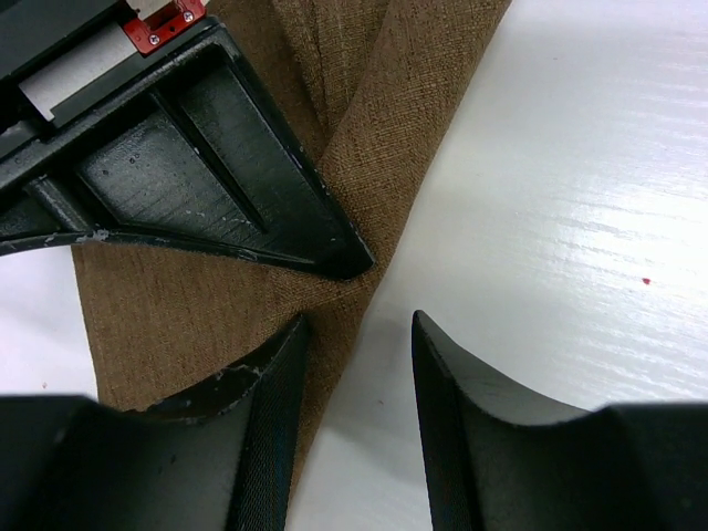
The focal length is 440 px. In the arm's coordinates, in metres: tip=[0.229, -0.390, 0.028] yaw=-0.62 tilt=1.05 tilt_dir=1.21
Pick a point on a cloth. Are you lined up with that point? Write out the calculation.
Cloth: at (199, 310)
Going straight down, the gripper lands at: (376, 325)
Offset right in the image ≈ -0.084 m
Offset up in the image ≈ 0.006 m
Image right, in the arm's axes = (cos(yaw), sin(yaw)) = (cos(-0.62), sin(-0.62)) = (0.814, -0.581)
Image up, in the arm's axes = (-sin(yaw), cos(yaw)) = (0.581, 0.814)
Move = offset right · image right + offset up · image up = -0.084 · (0.814, -0.581) + 0.006 · (0.581, 0.814) = (-0.065, 0.054) m
Target = tip + move = (0.229, -0.390) + (-0.065, 0.054) = (0.164, -0.336) m
Distance to move = √((-0.065)² + 0.054²) = 0.085 m
Lined up (within 0.02 m)? 0.085 ≥ 0.02, so no
